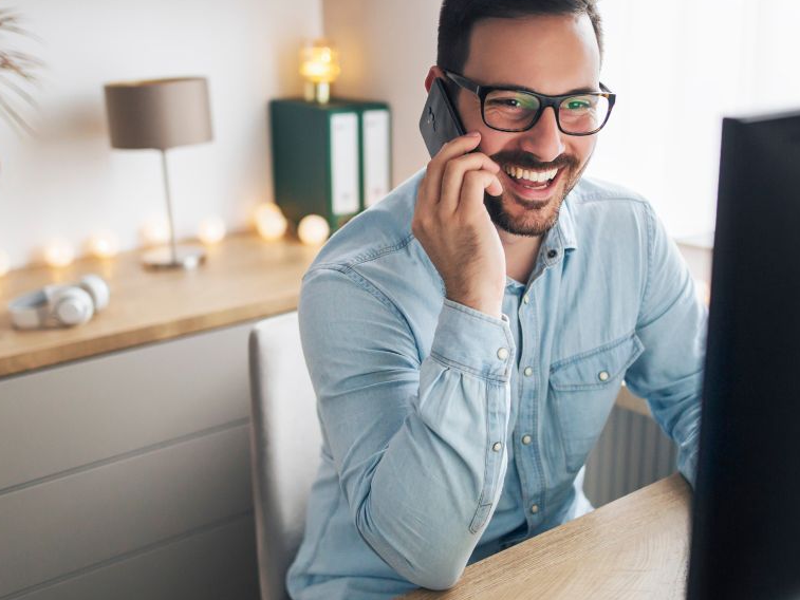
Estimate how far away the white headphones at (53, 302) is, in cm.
190.8
